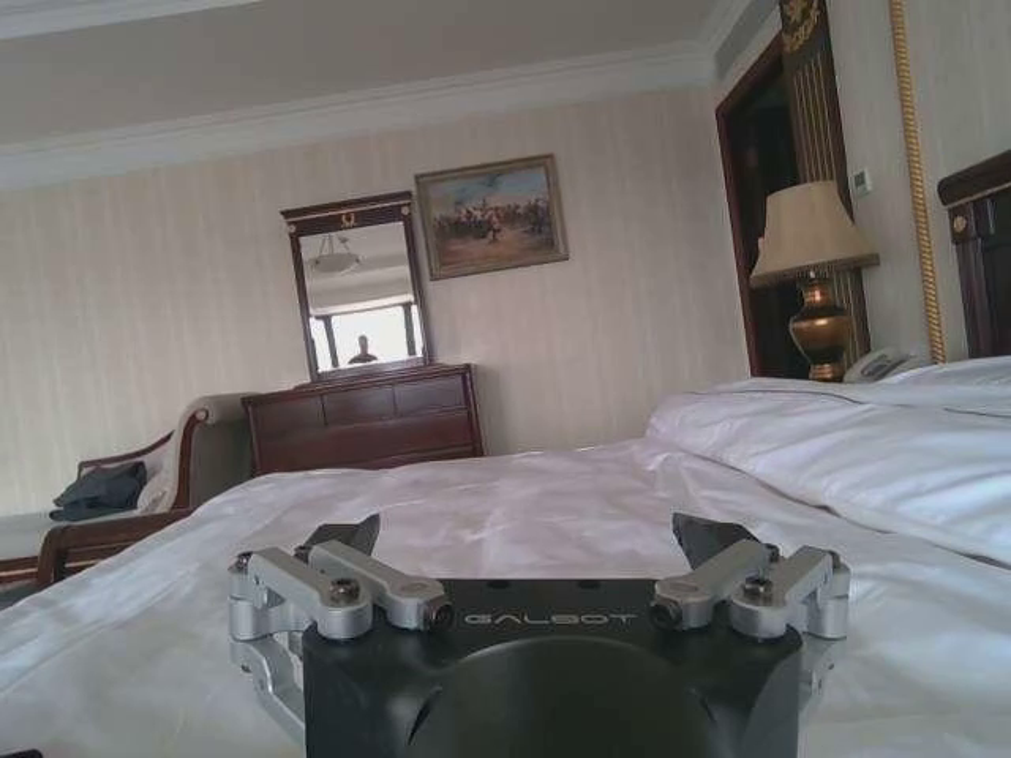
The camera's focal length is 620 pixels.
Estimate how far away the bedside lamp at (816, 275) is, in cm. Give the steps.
Physical size ≈ 55.6 cm
Edges: (771, 197), (849, 330)
Apparent size = √((849 - 771)² + (330 - 197)²) = 154 px
Depth = focal length · physical size / apparent size = 620 · 55.6 / 154 = 223.8 cm
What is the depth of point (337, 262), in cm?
350.5
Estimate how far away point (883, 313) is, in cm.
223.2
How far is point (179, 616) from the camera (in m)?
0.646
